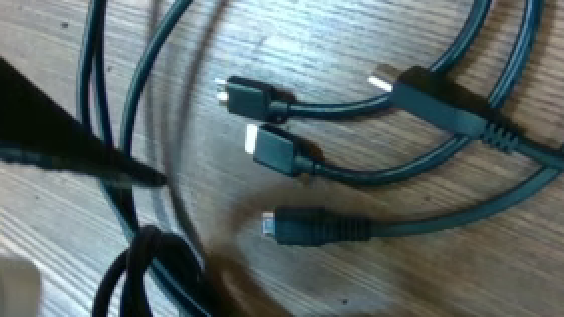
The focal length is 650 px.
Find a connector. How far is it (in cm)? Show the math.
Pixel: (298, 225)
Edge pixels: (263, 226), (372, 226)
Span in pixels = 372 - 263 = 109 px
Real span: about 4.4 cm
Depth = focal length * real span / span in pixels = 650 * 4.4 / 109 = 26.2 cm
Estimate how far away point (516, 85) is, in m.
0.212
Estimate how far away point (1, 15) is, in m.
0.350
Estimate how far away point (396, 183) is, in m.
0.239
